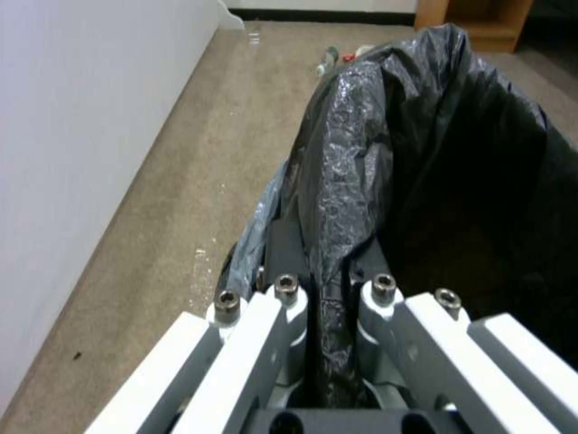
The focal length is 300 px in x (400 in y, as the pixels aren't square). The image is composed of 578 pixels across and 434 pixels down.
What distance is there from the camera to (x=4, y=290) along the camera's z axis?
446mm

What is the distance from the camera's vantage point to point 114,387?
1.613 ft

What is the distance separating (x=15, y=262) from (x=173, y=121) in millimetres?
613

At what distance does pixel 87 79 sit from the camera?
2.000 feet

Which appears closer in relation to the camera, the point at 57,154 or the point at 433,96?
the point at 433,96

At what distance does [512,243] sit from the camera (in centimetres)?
19.0

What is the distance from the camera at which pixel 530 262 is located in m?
0.187

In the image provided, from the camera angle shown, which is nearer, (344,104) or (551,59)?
(344,104)

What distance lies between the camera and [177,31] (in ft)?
3.418

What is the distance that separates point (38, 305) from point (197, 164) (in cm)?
45.9

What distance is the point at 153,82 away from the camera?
877 mm

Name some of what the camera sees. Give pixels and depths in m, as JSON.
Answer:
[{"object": "crinkled black bag", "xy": [362, 151], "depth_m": 0.119}]

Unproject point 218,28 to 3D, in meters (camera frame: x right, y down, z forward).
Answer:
(-0.369, -0.752, 1.546)

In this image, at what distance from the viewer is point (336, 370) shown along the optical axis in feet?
0.300

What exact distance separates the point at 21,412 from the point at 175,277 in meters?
0.282

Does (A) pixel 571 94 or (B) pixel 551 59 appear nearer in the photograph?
(A) pixel 571 94

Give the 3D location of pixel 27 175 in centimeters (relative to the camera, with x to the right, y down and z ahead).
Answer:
(-43.5, -5.2, 48.3)

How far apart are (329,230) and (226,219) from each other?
65.0 centimetres
